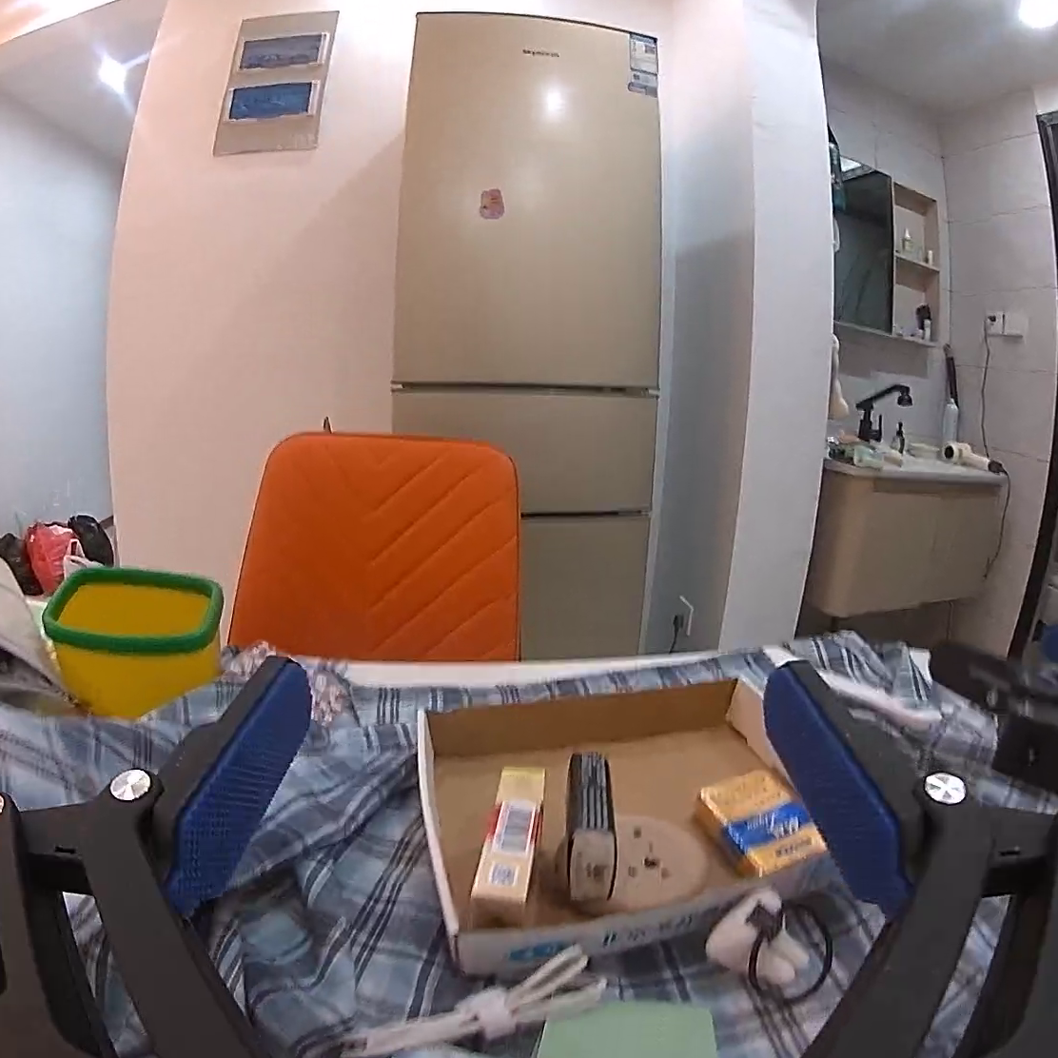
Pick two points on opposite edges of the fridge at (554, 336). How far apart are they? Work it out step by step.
True size ≈ 50.0 cm
Edges: (395, 332), (659, 340)
Apparent size = √((659 - 395)² + (340 - 332)²) = 264 px
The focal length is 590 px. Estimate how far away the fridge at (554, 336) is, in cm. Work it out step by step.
Distance = focal length × true size / apparent size = 590 × 50.0 / 264 = 111.7 cm
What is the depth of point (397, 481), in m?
0.67
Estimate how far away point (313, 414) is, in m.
1.49
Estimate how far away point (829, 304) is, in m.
1.22
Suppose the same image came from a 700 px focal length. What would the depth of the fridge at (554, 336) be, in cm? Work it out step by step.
Distance = focal length × true size / apparent size = 700 × 50.0 / 264 = 132.6 cm
